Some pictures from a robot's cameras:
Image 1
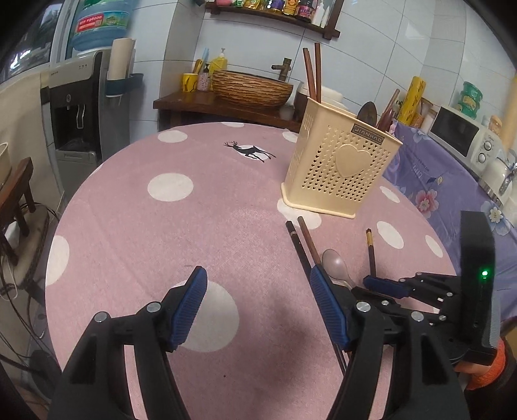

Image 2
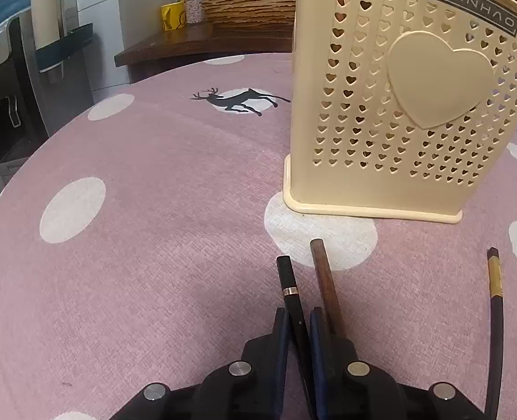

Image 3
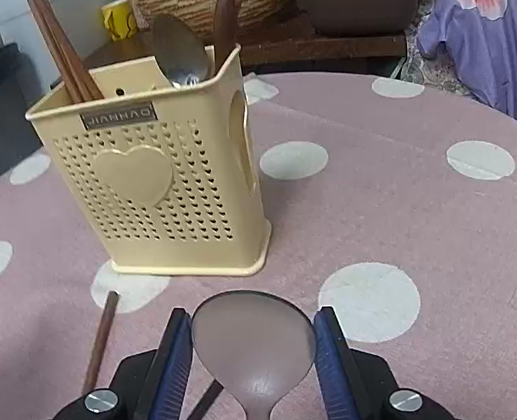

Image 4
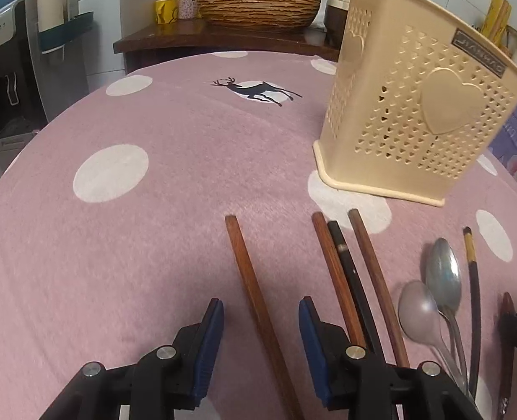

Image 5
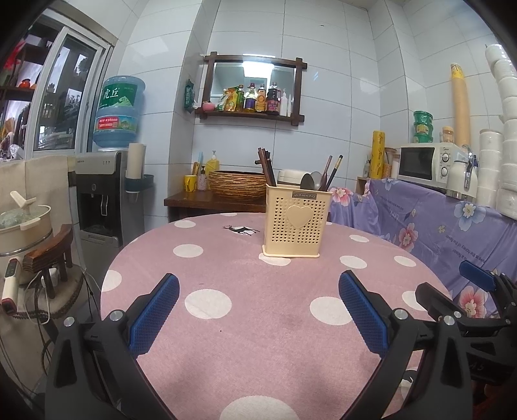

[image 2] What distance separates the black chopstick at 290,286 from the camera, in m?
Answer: Approximately 0.134 metres.
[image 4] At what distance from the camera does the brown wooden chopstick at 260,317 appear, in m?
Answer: 0.124 metres or so.
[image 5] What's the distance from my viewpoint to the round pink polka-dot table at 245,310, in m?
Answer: 0.260 metres, roughly.
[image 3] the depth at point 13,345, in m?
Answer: Depth: 0.305 metres.
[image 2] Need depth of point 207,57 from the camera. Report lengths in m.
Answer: It's 0.643 metres away.
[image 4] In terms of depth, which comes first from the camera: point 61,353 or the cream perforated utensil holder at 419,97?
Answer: Pretty sure it's point 61,353.
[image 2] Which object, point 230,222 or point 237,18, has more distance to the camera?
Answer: Point 237,18, by depth.
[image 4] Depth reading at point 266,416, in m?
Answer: Looks like 0.092 metres.
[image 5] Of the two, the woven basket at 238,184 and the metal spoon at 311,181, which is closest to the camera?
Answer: The metal spoon is nearer.
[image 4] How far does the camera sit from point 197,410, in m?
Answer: Estimated at 0.090 metres.
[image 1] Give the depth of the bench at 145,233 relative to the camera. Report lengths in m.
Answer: Depth: 0.199 metres.
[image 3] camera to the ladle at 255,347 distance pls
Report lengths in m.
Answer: 0.111 metres from the camera.
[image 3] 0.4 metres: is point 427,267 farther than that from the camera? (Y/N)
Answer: N
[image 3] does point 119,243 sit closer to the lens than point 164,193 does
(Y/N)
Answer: N
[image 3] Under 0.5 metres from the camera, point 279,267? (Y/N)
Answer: Y
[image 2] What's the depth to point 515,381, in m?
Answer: 0.081 metres from the camera.
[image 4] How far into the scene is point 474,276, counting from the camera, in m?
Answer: Maybe 0.150 metres.
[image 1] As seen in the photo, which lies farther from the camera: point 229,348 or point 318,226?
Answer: Point 318,226 is farther.
